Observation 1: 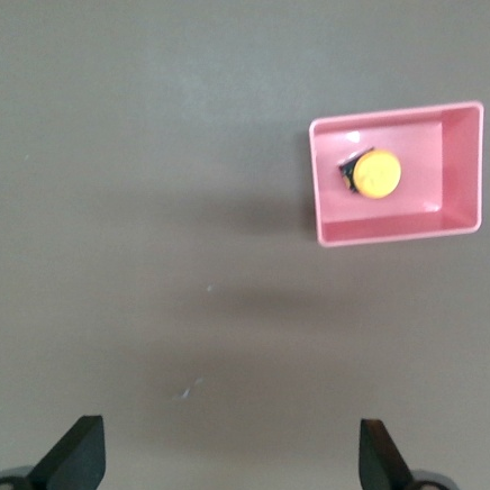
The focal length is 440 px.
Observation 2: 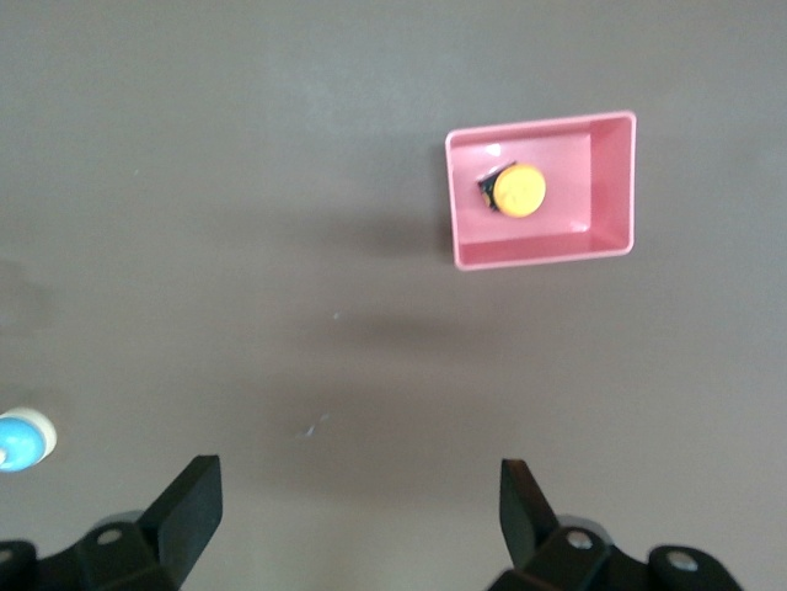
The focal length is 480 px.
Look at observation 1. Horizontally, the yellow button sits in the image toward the right.
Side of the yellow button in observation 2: right.
